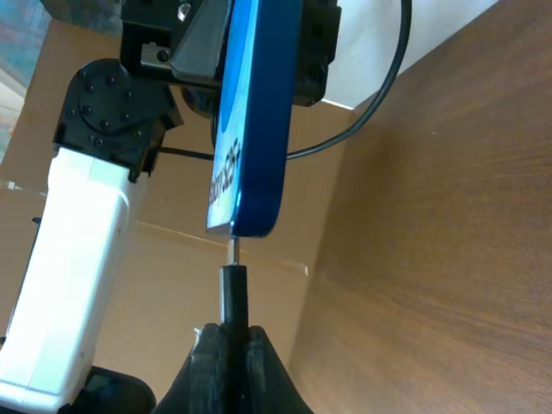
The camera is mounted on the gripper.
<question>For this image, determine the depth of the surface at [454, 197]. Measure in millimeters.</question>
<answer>483 mm</answer>
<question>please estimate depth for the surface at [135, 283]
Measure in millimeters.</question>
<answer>832 mm</answer>
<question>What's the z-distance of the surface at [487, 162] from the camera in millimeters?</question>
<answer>445 mm</answer>
